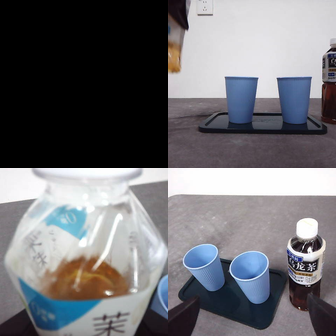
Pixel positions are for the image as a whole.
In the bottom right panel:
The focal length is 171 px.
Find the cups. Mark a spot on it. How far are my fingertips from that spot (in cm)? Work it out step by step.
Where the fingertips would meet: pixel (254, 299), depth ≈ 12.3 cm
Cups: pixel (204, 266), depth ≈ 37.4 cm
Ahead = object depth - fingertip depth = 37.4 - 12.3 = 25.1 cm
Right of the fingertips ≈ -10.8 cm
Down from the fingertips ≈ -1.3 cm
Total distance = √(ahead² + right² + down²) = √(25.1² + (-10.8)² + (-1.3)²) = 27.4 cm
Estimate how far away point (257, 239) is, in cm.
57.5
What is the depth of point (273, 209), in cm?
68.5
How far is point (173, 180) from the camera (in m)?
0.896
